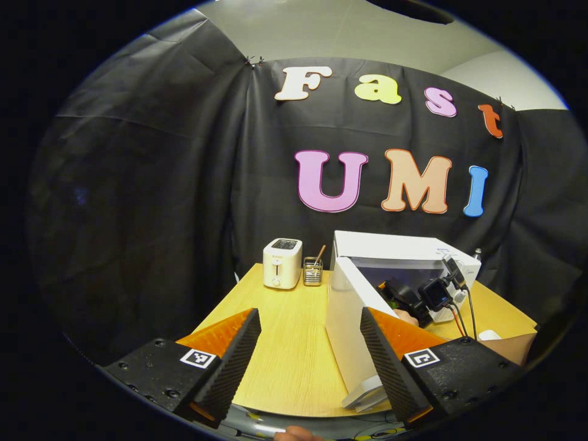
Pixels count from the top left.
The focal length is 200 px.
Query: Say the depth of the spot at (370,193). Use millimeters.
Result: 779 millimetres.
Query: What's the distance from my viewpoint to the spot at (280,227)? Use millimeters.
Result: 880 millimetres.
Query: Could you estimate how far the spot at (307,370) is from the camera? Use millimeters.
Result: 294 millimetres.
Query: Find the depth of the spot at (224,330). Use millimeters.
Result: 103 millimetres.
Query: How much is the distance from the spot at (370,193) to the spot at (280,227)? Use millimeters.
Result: 432 millimetres.
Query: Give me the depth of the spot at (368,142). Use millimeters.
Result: 745 millimetres.
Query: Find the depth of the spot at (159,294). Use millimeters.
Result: 473 millimetres.
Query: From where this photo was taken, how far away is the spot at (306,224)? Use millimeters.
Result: 855 millimetres.
